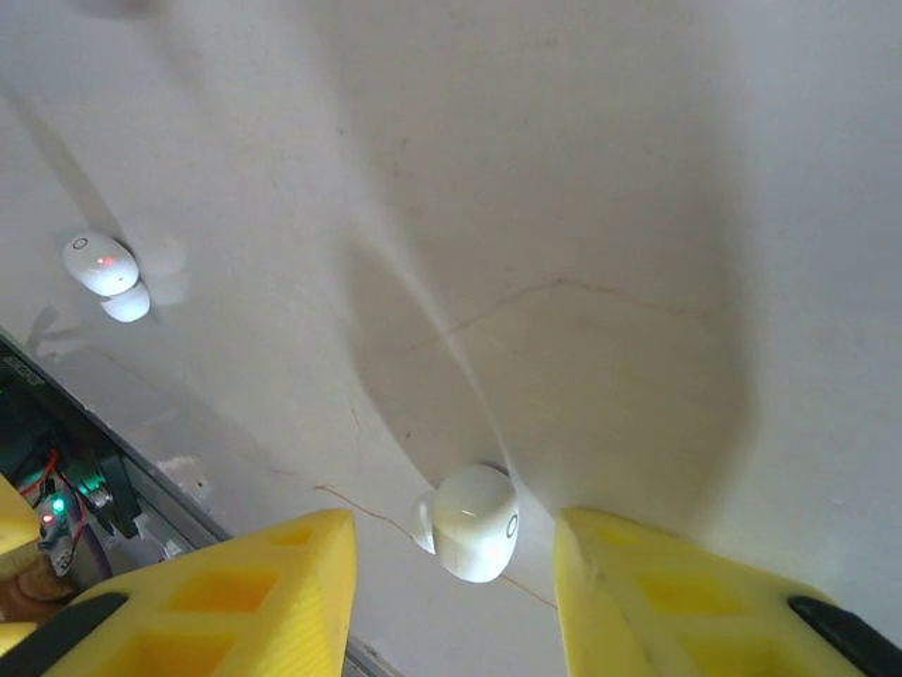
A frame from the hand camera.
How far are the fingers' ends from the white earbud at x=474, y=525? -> 0.004 m
